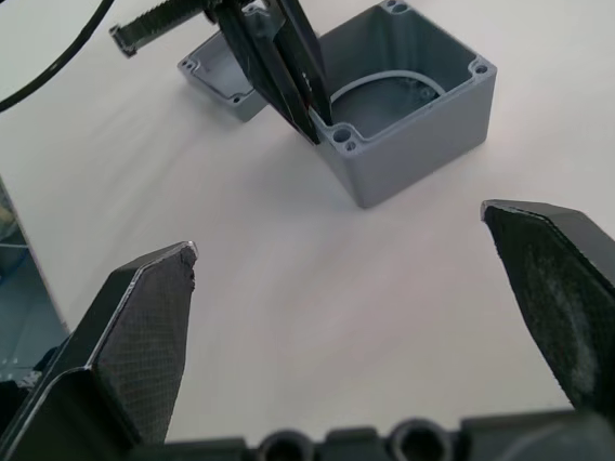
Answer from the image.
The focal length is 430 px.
The depth of the spot at (478, 79) is 170 millimeters.
The depth of the spot at (76, 165) is 275 millimeters.
The depth of the spot at (128, 268) is 78 millimeters.
The depth of the spot at (355, 280) is 183 millimeters.
The depth of the spot at (487, 130) is 198 millimeters.
The depth of the spot at (67, 183) is 268 millimeters.
The photo places the spot at (297, 124) at a depth of 188 millimeters.
A string stretched from the spot at (355, 280) to the spot at (128, 268) would measure 119 millimeters.
